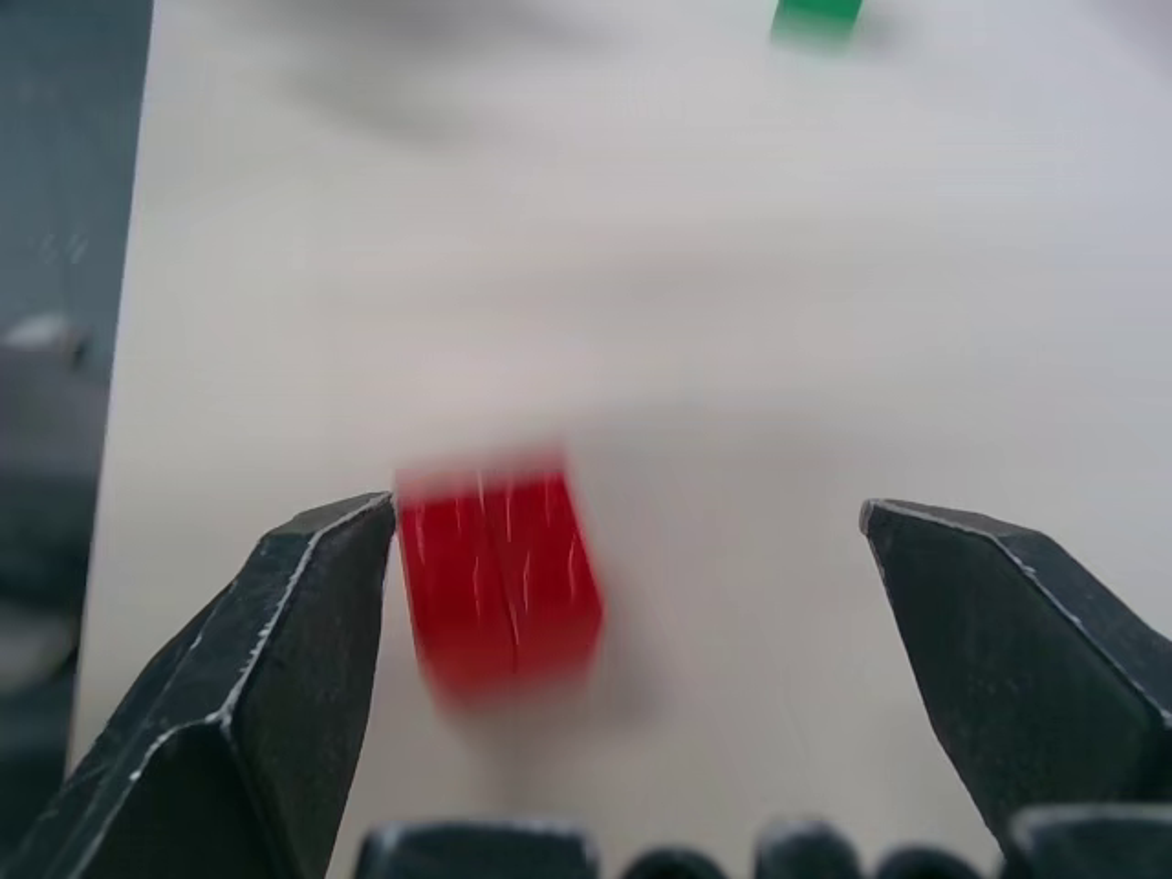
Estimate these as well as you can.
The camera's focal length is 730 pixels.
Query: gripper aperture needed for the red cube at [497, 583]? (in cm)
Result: 3.1 cm.
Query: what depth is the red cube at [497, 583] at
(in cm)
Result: 12.1 cm.
